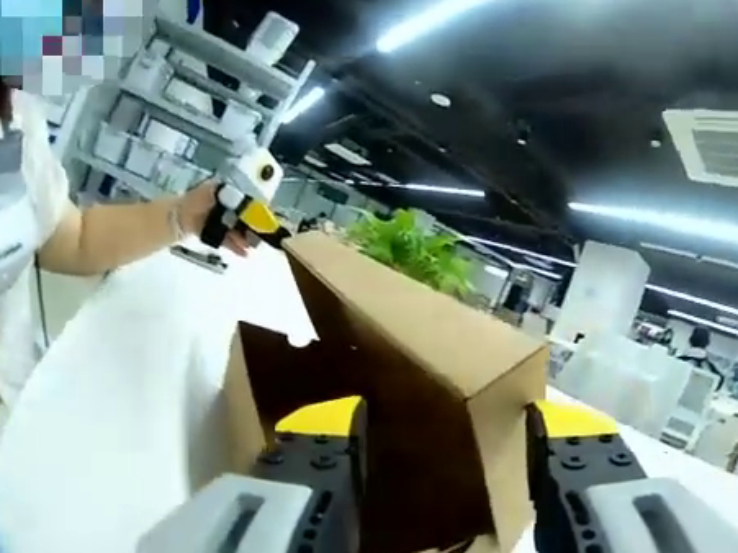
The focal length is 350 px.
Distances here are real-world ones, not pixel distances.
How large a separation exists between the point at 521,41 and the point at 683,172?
182.4 centimetres

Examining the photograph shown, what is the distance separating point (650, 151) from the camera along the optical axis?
1990 mm

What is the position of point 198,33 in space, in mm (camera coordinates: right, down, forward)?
(-1385, -1715, 1847)

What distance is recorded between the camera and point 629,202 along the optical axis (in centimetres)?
288.5

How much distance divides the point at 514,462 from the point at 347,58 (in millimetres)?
3865

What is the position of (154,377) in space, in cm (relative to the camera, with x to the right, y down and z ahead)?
(-23.6, 11.0, 30.7)

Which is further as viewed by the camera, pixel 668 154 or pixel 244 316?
pixel 668 154

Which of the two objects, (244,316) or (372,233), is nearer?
(244,316)

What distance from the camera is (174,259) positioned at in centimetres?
72.4

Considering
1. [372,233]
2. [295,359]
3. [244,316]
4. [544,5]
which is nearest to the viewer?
[295,359]

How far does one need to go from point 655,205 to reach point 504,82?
6.942 feet

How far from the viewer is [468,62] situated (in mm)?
2365

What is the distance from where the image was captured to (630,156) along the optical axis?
2.233 meters

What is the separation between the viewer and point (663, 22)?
0.927 meters

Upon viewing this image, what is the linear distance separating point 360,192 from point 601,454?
5.788m

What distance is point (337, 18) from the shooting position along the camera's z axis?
2.513 m

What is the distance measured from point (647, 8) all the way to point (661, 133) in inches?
46.02

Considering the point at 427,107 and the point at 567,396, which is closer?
the point at 567,396

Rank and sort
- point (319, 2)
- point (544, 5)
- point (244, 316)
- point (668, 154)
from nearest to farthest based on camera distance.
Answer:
point (244, 316)
point (544, 5)
point (668, 154)
point (319, 2)

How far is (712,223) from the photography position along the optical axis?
209.8 cm

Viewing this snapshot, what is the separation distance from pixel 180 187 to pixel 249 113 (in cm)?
74.1

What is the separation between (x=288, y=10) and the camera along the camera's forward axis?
2.620 meters

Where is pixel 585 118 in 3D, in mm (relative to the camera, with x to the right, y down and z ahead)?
(1749, -1309, 2204)
